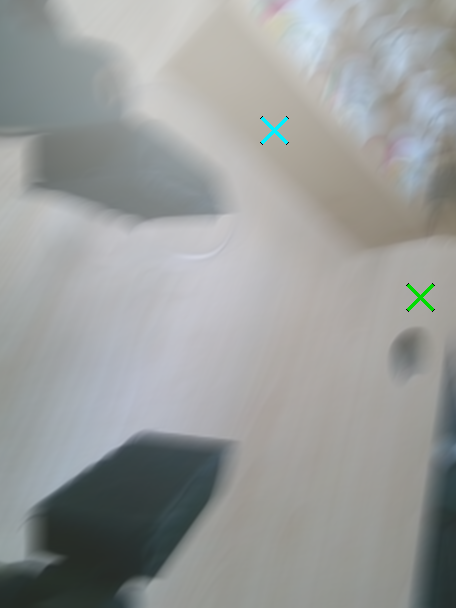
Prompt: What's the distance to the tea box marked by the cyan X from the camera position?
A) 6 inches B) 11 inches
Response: B

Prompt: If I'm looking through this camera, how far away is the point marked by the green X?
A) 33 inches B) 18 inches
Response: B

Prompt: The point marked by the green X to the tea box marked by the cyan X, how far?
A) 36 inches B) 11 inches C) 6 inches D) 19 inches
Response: B

